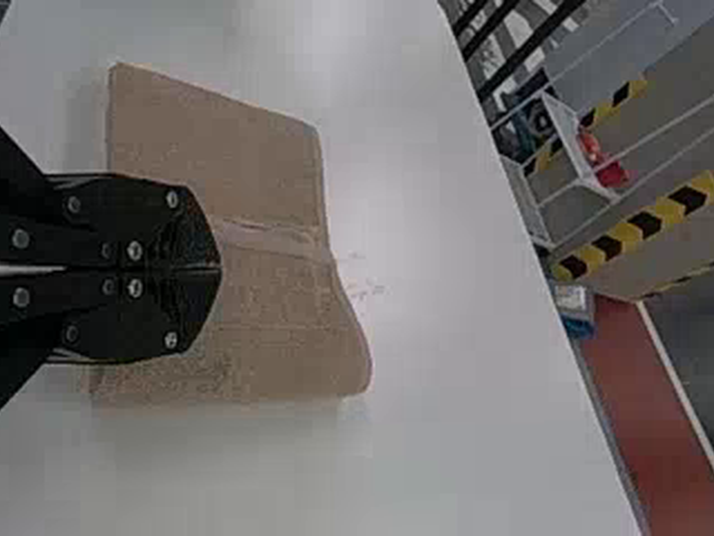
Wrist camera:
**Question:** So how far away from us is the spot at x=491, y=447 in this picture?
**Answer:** Approx. 424 mm

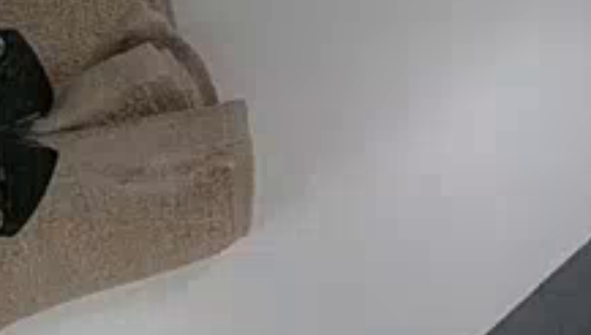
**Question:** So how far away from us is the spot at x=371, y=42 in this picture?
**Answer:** Approx. 322 mm

